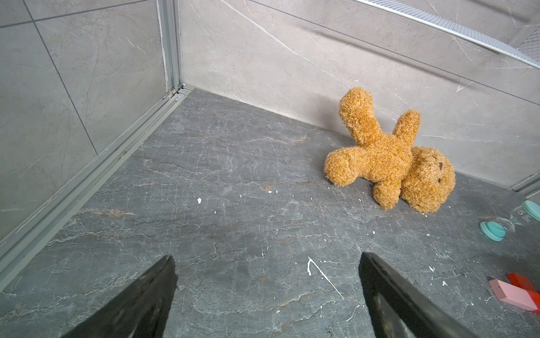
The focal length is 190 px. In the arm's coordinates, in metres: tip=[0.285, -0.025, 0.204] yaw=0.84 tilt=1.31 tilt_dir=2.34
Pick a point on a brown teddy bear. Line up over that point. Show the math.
Brown teddy bear: at (415, 173)
Going straight down, the gripper lands at: (231, 332)
Gap right in the image ≈ 0.348 m
Gap up in the image ≈ 0.244 m
Image right, in the arm's axes = (cos(yaw), sin(yaw)) = (cos(0.84), sin(0.84)) = (0.667, 0.745)
Image up, in the arm's axes = (-sin(yaw), cos(yaw)) = (-0.745, 0.667)
Move = gap right × image right + gap up × image up = 0.348 × (0.667, 0.745) + 0.244 × (-0.745, 0.667) = (0.050, 0.422) m
New position = tip + move = (0.285, -0.025) + (0.050, 0.422) = (0.335, 0.397) m
Distance to move = √(0.050² + 0.422²) = 0.425 m
Lined up before moving (within 0.02 m)? 0.425 ≥ 0.02, so no
